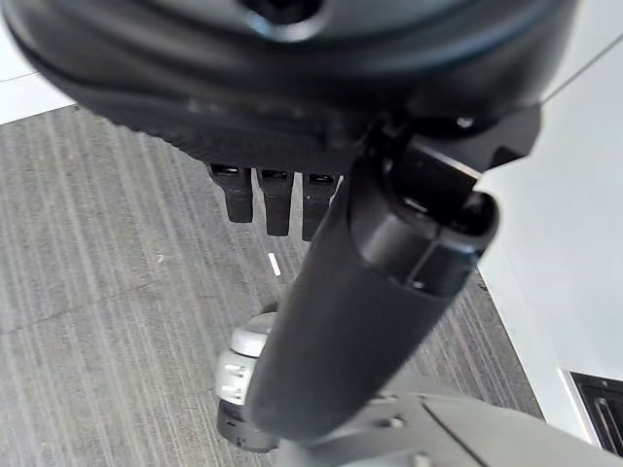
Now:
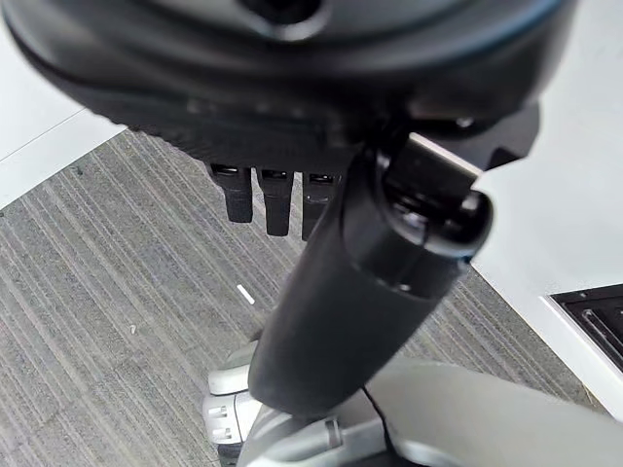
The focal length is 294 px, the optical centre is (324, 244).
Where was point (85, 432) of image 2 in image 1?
[83, 338]
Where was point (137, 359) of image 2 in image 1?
[154, 288]
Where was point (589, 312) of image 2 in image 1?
[602, 401]
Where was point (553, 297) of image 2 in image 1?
[572, 374]
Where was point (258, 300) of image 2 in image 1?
[284, 274]
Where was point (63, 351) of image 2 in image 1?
[90, 256]
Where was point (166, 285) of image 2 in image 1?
[204, 229]
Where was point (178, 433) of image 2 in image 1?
[168, 371]
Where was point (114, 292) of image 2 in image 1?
[154, 218]
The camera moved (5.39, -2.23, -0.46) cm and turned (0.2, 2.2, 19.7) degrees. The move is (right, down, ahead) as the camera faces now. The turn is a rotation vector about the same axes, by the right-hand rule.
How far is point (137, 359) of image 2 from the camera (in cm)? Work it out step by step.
Same point in image 1: (154, 288)
Lens distortion: small
Without the rotation = (154, 288) rotated by (-0.2, -2.2, -19.7) degrees = (164, 348)
Parallax in x = 164 - 137 = 27 px
Pixels from centre = 164 - 324 = -160 px
Depth = (focal length * move right - pixels from centre * move ahead) / parallax = (294 * 5.39 - (-160) * (-0.46)) / 27 = (1584.66 - 73.6) / 27 = 1511.06 / 27 = 56.0 cm
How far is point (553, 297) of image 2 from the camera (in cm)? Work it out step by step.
Same point in image 1: (572, 374)
Lens distortion: small
Without the rotation = (572, 374) rotated by (-0.2, -2.2, -19.7) degrees = (582, 284)
Parallax in x = 582 - 553 = 29 px
Pixels from centre = 582 - 324 = 258 px
Depth = (focal length * move right - pixels from centre * move ahead) / parallax = (294 * 5.39 - 258 * (-0.46)) / 29 = (1584.66 - (-118.68)) / 29 = 1703.34 / 29 = 58.7 cm
